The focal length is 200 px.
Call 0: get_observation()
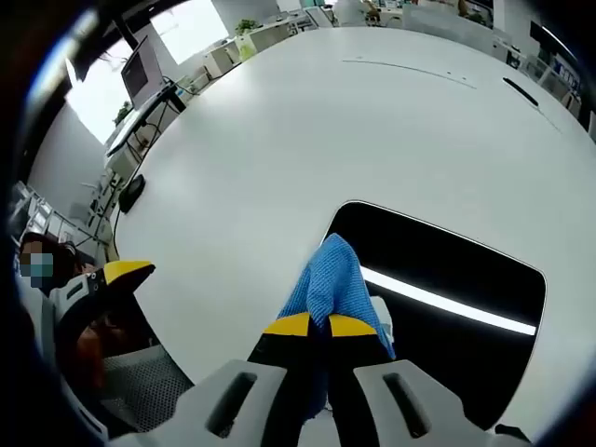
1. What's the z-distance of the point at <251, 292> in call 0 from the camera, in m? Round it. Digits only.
0.16
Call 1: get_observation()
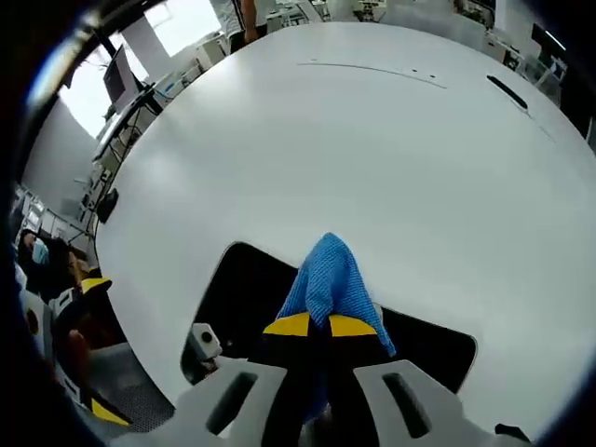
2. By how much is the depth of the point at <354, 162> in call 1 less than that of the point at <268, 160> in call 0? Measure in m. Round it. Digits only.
0.04
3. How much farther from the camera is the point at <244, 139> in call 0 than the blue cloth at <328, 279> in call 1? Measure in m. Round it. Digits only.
0.15
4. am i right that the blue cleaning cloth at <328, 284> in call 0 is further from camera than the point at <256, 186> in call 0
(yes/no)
No
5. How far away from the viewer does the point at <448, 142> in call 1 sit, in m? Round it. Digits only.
0.16
